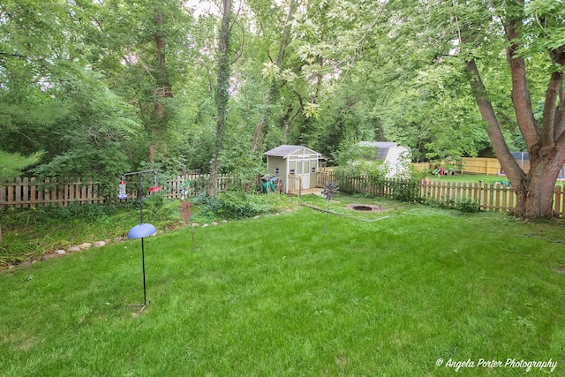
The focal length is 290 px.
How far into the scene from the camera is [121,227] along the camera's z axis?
253 inches

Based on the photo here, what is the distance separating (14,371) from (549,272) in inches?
229

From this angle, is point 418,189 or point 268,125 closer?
point 418,189

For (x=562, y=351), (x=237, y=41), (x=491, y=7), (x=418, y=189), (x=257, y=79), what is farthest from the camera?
(x=237, y=41)

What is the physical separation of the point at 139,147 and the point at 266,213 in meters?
4.24

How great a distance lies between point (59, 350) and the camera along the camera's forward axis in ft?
7.98

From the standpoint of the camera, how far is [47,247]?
5168mm

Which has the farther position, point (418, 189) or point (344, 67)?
point (418, 189)

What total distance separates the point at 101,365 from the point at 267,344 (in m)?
1.30

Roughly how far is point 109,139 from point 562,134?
10.6m

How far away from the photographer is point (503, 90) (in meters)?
8.57

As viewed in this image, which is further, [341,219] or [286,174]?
[286,174]

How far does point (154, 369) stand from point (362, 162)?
10.9 meters

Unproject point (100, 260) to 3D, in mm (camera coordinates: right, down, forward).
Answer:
(-2905, 1154, 4633)

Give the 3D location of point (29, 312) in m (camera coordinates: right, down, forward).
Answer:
(-2.69, 1.31, 3.09)

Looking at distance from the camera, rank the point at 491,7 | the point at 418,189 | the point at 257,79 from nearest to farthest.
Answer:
the point at 491,7 < the point at 418,189 < the point at 257,79

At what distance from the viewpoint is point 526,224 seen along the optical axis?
654 cm

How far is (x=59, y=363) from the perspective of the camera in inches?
90.2

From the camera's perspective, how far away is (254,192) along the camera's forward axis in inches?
410

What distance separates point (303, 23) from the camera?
4766 mm

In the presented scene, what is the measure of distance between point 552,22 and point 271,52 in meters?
13.0

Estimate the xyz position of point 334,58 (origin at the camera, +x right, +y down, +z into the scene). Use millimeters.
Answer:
(991, -2490, 5578)

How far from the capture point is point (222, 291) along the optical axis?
3490mm
